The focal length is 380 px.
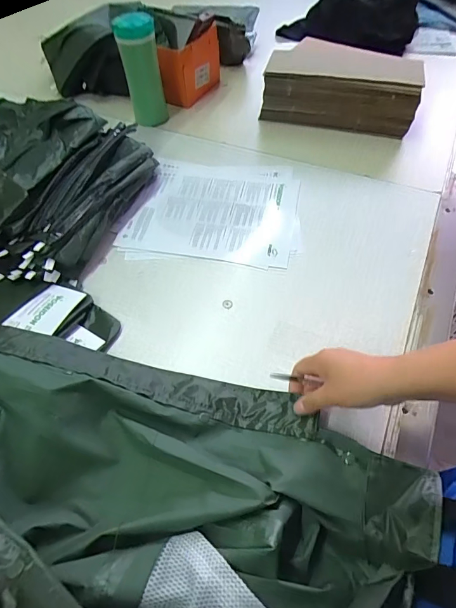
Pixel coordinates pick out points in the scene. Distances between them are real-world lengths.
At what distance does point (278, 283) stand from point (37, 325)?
1.109ft

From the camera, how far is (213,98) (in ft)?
2.816

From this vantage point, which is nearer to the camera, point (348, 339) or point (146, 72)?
point (348, 339)

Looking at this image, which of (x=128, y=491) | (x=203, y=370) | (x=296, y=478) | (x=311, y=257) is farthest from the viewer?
(x=311, y=257)

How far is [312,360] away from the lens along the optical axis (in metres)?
0.426

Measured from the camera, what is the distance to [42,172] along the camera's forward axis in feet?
2.013

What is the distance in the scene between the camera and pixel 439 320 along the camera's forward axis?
516 mm

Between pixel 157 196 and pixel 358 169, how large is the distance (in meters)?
0.462

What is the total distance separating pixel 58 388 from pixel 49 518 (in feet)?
0.437

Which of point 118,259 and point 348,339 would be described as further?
point 118,259

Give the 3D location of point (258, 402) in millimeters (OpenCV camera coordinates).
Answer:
(37, 119, 453)

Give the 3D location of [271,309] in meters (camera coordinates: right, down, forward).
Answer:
(0.061, 0.008, 0.535)

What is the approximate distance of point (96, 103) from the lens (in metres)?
0.870

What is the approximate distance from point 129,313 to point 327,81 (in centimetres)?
57.4

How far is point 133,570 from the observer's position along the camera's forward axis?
0.323 metres

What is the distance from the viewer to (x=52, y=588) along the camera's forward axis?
29.2cm

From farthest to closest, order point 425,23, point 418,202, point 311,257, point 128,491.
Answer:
1. point 425,23
2. point 418,202
3. point 311,257
4. point 128,491

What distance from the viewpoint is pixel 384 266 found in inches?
23.01

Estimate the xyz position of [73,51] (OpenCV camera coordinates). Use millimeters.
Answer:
(-321, -527, 786)

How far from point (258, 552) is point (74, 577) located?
0.530ft

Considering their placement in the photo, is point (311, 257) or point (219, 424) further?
point (311, 257)

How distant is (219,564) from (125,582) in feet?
0.263

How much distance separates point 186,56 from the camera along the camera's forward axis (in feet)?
2.390
